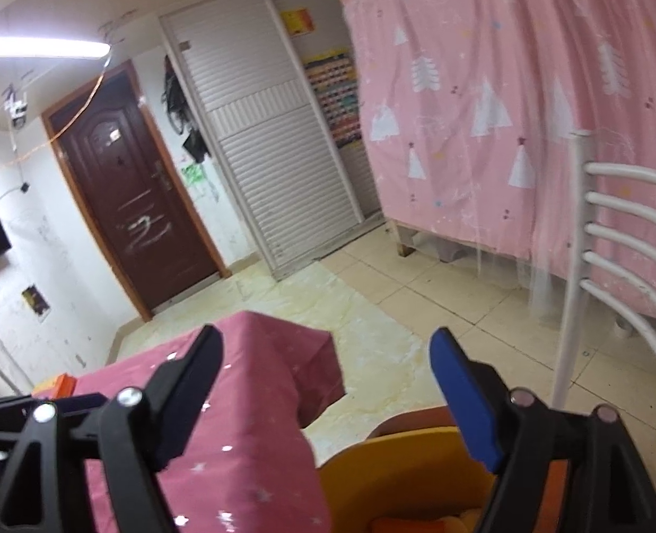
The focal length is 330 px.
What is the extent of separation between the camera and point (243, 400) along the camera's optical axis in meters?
0.265

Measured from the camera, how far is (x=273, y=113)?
1.920 meters

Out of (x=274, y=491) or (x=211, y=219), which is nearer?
(x=274, y=491)

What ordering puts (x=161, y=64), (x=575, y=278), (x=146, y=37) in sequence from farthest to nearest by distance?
(x=161, y=64), (x=146, y=37), (x=575, y=278)

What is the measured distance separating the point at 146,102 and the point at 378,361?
2.451 m

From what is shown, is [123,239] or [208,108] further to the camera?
[123,239]

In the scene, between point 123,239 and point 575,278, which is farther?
point 123,239

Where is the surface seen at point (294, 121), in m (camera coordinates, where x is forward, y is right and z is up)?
(1.986, -0.222, 0.945)

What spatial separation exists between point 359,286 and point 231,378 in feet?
5.070

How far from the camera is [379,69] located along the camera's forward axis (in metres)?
1.349

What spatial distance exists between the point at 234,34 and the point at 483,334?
2.200 m

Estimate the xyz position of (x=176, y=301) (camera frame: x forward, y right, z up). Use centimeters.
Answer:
(263.4, -131.7, -31.6)

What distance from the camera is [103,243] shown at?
2.219 meters

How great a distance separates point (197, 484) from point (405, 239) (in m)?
1.772

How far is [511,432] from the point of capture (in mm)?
65

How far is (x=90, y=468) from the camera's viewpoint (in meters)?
0.219

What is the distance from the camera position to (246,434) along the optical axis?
0.230m

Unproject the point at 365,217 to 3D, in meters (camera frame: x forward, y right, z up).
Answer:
(2.406, 0.276, 0.366)

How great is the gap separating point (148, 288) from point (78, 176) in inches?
45.18

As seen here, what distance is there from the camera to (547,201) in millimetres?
859

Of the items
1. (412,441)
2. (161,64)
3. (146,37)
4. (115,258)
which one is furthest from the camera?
(115,258)

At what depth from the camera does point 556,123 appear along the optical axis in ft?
2.417

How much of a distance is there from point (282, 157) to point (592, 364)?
6.565ft
